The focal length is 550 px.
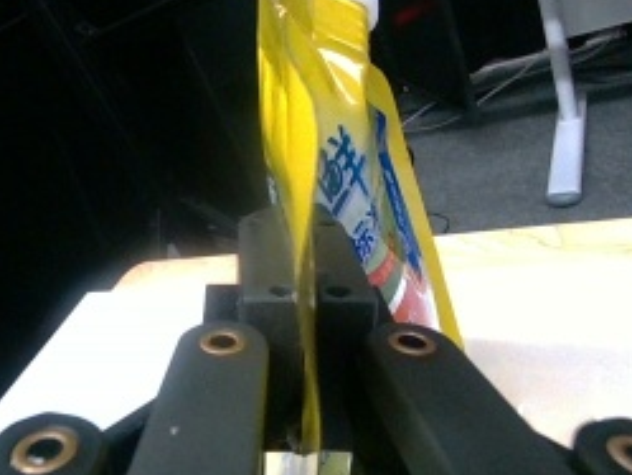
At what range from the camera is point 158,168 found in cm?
146.1

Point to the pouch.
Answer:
(336, 166)

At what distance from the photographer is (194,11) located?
4.138 ft

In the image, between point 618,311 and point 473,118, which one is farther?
point 473,118

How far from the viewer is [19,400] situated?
465 millimetres

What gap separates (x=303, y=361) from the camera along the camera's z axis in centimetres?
8.0

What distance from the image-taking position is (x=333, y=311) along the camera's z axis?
0.081 m

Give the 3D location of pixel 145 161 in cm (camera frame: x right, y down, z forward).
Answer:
(-45.4, -20.3, 141.8)

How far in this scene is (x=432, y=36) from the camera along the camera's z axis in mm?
1702

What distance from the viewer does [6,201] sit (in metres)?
1.108

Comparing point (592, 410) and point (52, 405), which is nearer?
point (592, 410)

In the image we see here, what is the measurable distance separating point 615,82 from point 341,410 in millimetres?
2025

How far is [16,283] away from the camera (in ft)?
3.634

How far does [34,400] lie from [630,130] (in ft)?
5.365

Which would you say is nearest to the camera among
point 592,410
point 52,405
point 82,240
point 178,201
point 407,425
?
point 407,425

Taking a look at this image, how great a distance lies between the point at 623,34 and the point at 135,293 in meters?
2.037

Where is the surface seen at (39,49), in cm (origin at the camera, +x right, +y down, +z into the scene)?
(-65.7, -45.0, 122.1)

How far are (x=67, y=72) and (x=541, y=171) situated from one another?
1291 millimetres
